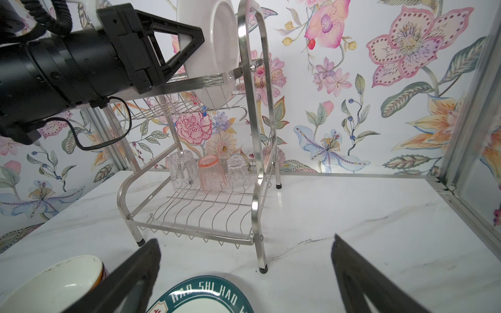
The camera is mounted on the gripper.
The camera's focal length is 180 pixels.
Q1. How do I reposition the tool tip sideways and up or down so it's aimed at the teal-lettered plate at x=206, y=294 (inches)? Digits only. Use signs: + is right and down.
A1. [-2.4, 9.9]

Q2. Along the gripper's pointing direction, how far is the fingertip plane from the teal-lettered plate at x=206, y=294 (inches)? Digits only.
A2. 3.9

